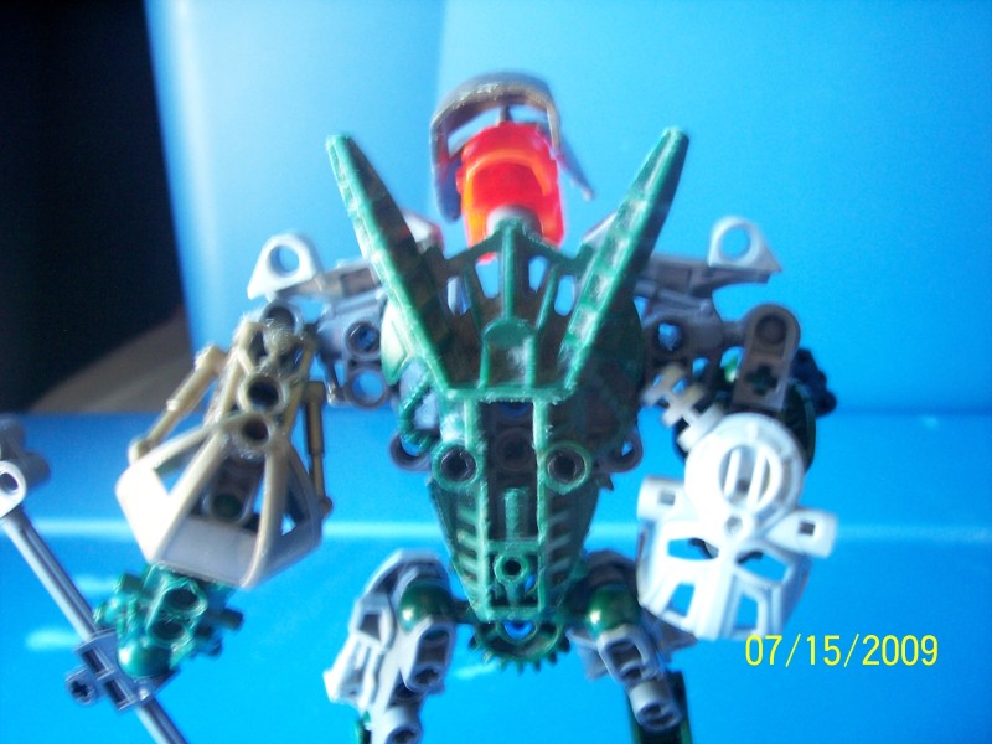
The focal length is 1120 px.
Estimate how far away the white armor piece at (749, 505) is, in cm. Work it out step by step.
Edge pixels: (682, 372), (682, 631)
Physical size ≈ 4.0 cm
Size in pixels = 631 - 372 = 259 px
Depth = focal length × physical size / size in pixels = 1120 × 4.0 / 259 = 17.3 cm
